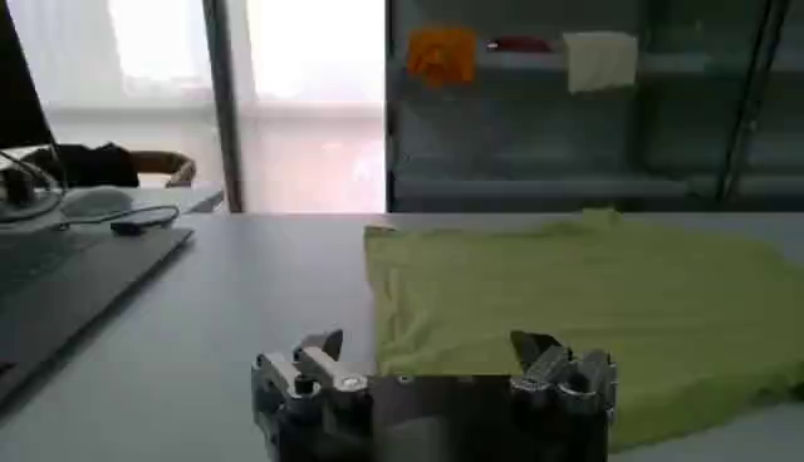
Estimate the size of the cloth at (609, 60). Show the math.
Physical size ~ 19.7 cm
Edges: (568, 63), (637, 58)
Size in the image = sqrt((637 - 568)**2 + (63 - 58)**2) = 69 px
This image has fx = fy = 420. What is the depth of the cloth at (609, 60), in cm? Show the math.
Depth = focal length * physical size / size in the image = 420 * 19.7 / 69 = 119.9 cm
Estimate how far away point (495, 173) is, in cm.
134.9
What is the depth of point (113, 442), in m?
0.24
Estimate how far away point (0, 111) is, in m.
0.77
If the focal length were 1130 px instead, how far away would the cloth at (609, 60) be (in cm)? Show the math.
Depth = focal length * physical size / size in the image = 1130 * 19.7 / 69 = 322.6 cm
